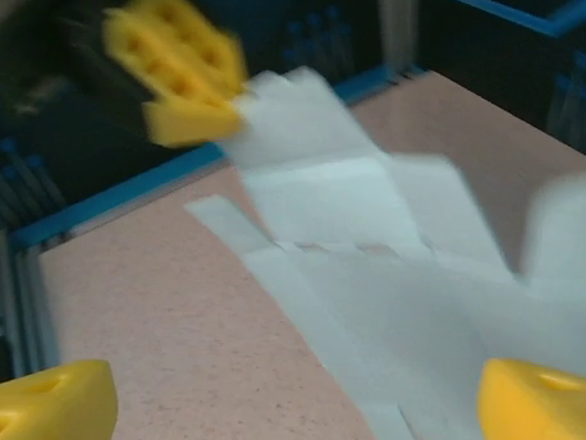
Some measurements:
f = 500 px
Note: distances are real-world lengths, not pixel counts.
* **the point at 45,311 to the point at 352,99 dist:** 0.60 m
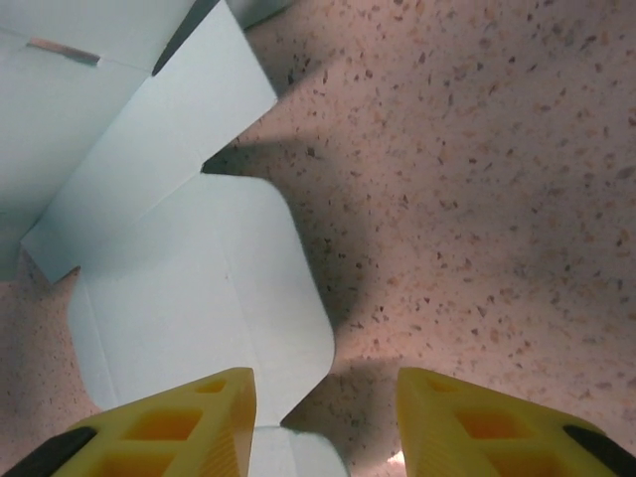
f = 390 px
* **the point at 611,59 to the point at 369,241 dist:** 0.09 m
